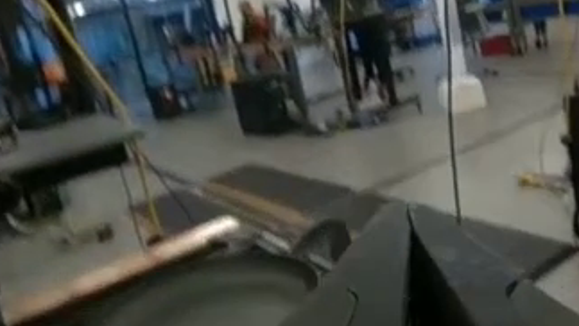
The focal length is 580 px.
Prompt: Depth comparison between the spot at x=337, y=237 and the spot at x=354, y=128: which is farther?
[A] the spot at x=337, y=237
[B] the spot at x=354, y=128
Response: [B]

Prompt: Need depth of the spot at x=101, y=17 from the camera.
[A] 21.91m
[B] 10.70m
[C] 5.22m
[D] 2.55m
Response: [C]

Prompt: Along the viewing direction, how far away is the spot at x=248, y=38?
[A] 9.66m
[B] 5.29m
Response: [B]

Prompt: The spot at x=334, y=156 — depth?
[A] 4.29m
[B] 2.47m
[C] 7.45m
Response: [A]

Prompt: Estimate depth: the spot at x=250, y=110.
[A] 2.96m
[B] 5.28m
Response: [B]

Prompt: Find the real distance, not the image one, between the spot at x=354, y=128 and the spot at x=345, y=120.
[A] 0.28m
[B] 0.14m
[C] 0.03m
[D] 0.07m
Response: [B]

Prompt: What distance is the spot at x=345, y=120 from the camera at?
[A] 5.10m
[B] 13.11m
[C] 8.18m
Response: [A]

